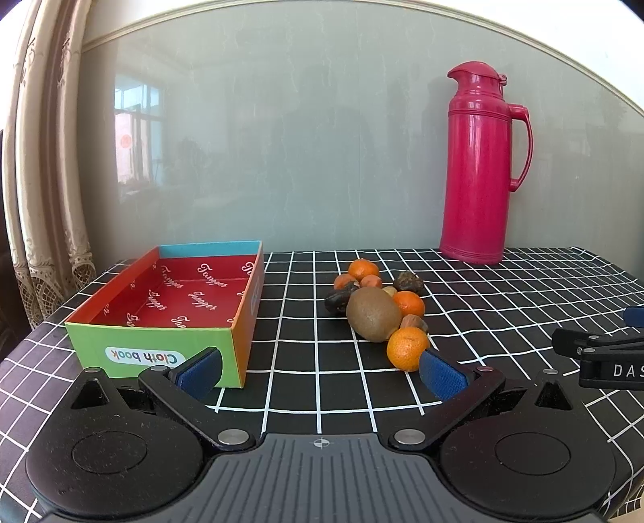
Find the depth of the spot at pixel (409,211).
About 0.592 meters.

Find the depth of the spot at pixel (221,231).
About 0.590 meters.

Find the depth of the spot at pixel (393,301).
About 0.298 meters.

Find the depth of the spot at pixel (145,182).
About 0.541 meters.

